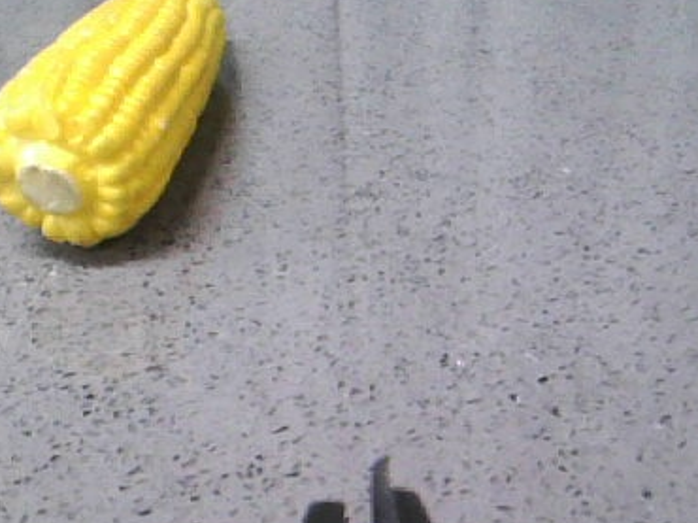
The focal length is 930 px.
<question>Identify whichever of pixel (161, 495) and pixel (202, 180) lies farther from the camera.</question>
<answer>pixel (202, 180)</answer>
<question>Estimate how far pixel (265, 16) lies from pixel (646, 482) in the physical scene.</question>
<answer>0.322 m</answer>
<question>How much extra depth does pixel (587, 204) have over pixel (504, 448)?</question>
<answer>0.088 m</answer>
<question>Which sits in front relative to the camera, pixel (265, 16) or pixel (229, 431)?</question>
<answer>pixel (229, 431)</answer>
<question>I'd like to know the distance between pixel (202, 180) and pixel (504, 448).</question>
<answer>0.153 m</answer>
<question>From the camera, how far is pixel (646, 482)?</question>
<answer>0.189 m</answer>
